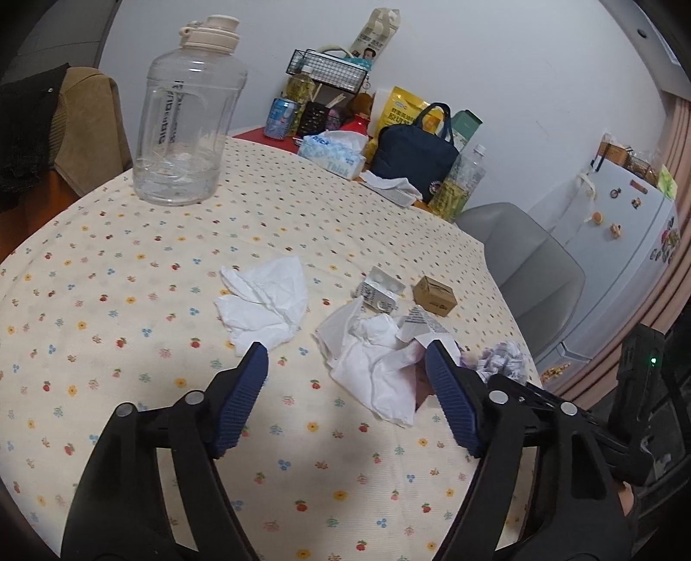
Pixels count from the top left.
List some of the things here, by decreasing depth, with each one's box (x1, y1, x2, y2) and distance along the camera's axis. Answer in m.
black wire basket: [286, 50, 368, 95]; 0.666 m
navy blue bag: [370, 103, 459, 203]; 0.642 m
clear plastic bottle: [285, 65, 316, 136]; 0.613 m
grey chair: [456, 203, 585, 359]; 0.595 m
clear plastic bottle: [428, 144, 485, 221]; 0.584 m
blue drink can: [263, 98, 298, 140]; 0.570 m
white crumpled tissue: [317, 130, 368, 154]; 0.540 m
tissue pack: [298, 136, 365, 180]; 0.524 m
small brown cardboard box: [413, 276, 457, 317]; 0.293 m
white crumpled tissue: [315, 296, 460, 426]; 0.215 m
white crumpled tissue: [215, 257, 308, 356]; 0.199 m
clear plastic bottle: [133, 15, 247, 206]; 0.182 m

